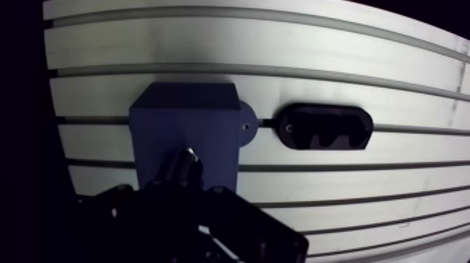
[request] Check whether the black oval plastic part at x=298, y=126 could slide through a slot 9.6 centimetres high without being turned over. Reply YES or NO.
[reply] YES.
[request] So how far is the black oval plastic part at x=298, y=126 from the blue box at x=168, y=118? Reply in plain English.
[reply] The blue box at x=168, y=118 lies at a distance from the black oval plastic part at x=298, y=126 of about 12.6 centimetres.
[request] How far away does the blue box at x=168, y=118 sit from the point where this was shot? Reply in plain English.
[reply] From the viewpoint of this photo, the blue box at x=168, y=118 is 17.1 centimetres away.
